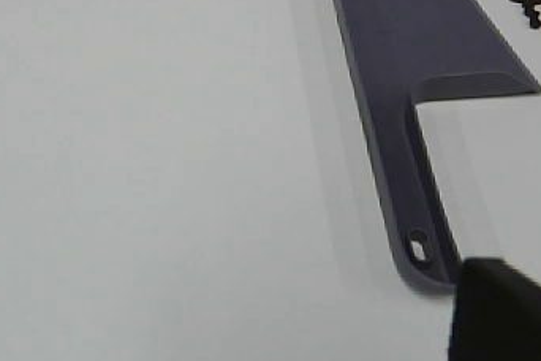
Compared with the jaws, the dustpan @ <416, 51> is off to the right.
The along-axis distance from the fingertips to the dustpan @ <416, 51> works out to 0.381 metres.
